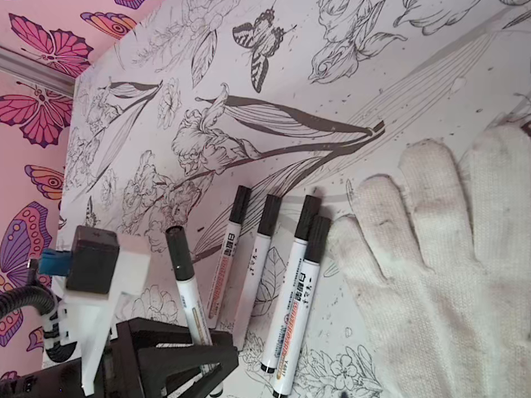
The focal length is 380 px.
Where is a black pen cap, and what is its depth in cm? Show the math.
Pixel: (176, 234)
Edge pixels: (173, 226), (185, 280)
Size in pixels = sqrt((185 - 173)**2 + (280 - 226)**2) = 55 px
Physical size ~ 3.6 cm
Distance = focal length * physical size / size in pixels = 380 * 3.6 / 55 = 24.9 cm
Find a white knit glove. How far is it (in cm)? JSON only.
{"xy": [496, 375], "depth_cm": 20.4}
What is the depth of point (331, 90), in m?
0.318
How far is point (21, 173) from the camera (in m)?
0.770
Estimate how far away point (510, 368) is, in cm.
20.0
